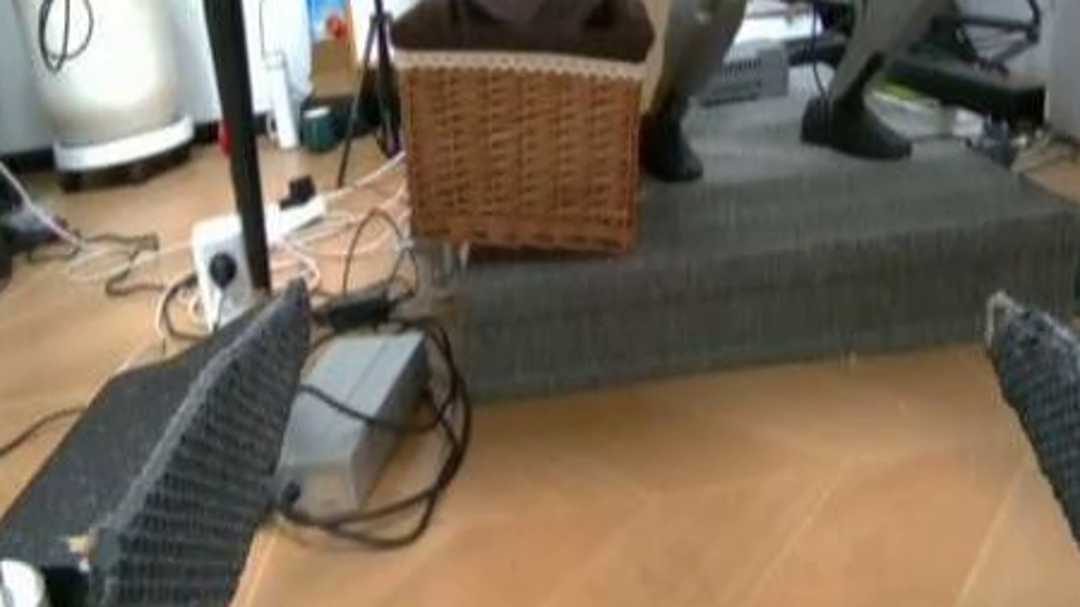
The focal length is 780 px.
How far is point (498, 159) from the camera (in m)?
0.972
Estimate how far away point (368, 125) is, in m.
2.446
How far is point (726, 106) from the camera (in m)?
1.598
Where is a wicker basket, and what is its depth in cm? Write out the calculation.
Pixel: (517, 137)
Opposite edges: (407, 146), (635, 155)
Size in the image = sqrt((635 - 407)^2 + (155 - 146)^2) = 228 px
True size: about 28.3 cm
Depth = focal length * true size / size in the image = 780 * 28.3 / 228 = 96.8 cm
